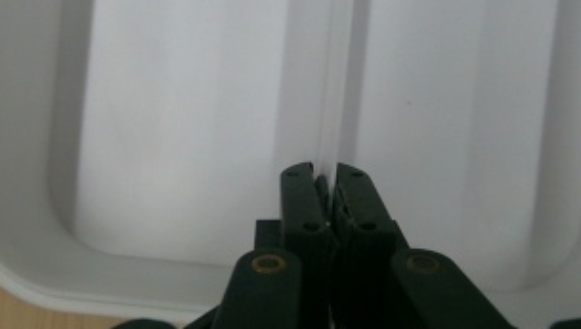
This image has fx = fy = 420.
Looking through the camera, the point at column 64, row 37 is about 6.8 inches away.
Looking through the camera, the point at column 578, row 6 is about 7.2 inches away.
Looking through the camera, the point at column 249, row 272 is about 2.8 inches away.
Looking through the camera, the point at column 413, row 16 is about 7.2 inches away.
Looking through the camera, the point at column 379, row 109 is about 7.2 inches away.
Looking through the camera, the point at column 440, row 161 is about 7.3 inches away.
